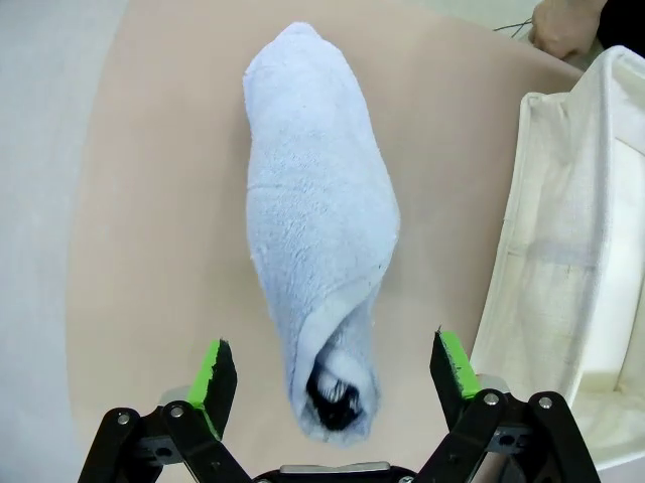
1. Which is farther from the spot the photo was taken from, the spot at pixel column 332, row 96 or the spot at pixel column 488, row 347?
the spot at pixel column 488, row 347
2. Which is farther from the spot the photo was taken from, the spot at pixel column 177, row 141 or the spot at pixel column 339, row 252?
the spot at pixel column 177, row 141
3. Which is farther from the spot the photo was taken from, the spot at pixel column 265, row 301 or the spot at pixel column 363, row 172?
the spot at pixel column 265, row 301
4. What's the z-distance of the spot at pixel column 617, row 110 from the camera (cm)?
about 23.2 centimeters
